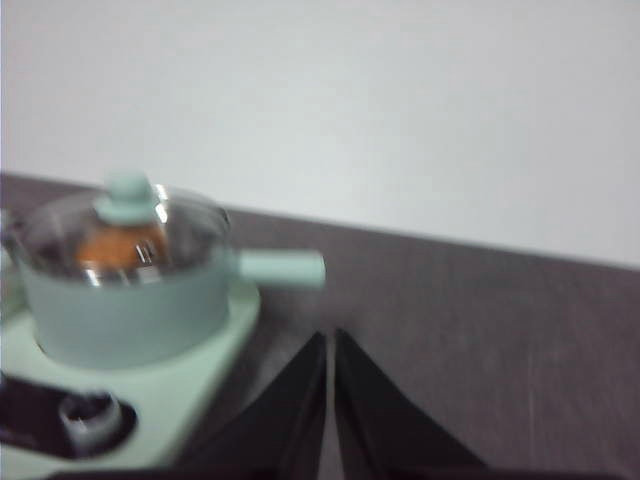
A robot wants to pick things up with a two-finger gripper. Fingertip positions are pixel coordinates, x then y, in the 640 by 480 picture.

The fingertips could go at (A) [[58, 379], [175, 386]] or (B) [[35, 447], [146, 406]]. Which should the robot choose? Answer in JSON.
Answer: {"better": "B", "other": "misses"}

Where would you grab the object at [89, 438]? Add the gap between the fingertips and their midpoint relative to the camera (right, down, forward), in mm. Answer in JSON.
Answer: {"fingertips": [[29, 421], [151, 432]], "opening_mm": 76, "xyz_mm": [-149, 118, 283]}

